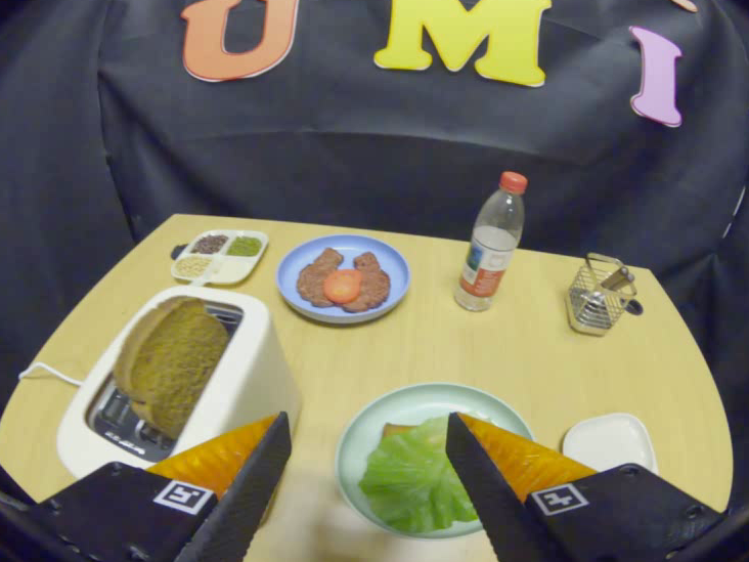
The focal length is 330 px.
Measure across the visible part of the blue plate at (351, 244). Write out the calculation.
Physical size ≈ 20.9 cm
Edges: (276, 279), (409, 279)
Size in the image = 409 − 276 = 133 px
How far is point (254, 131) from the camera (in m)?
0.639
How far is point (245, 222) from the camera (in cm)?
67.2
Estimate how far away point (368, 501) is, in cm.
23.4
